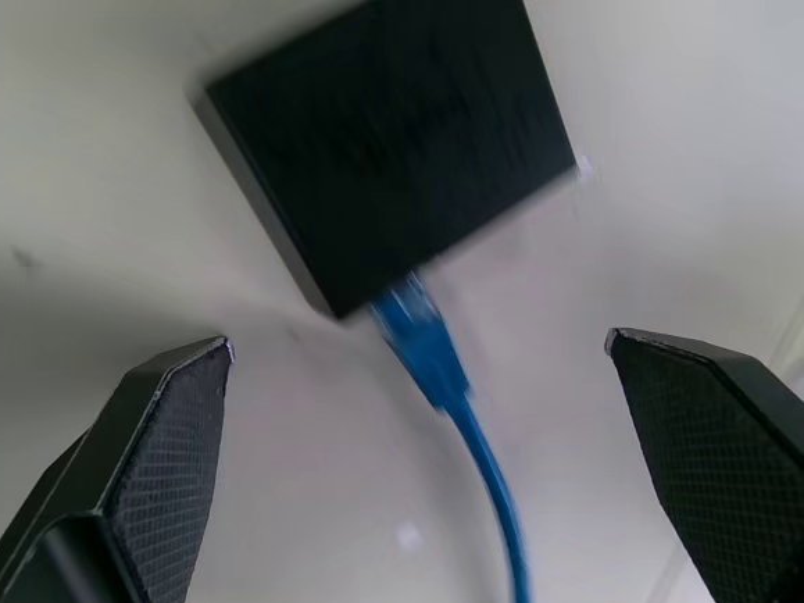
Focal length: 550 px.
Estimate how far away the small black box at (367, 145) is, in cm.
9.4
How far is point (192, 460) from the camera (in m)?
0.080
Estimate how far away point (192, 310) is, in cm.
9.8
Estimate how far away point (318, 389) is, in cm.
10.9
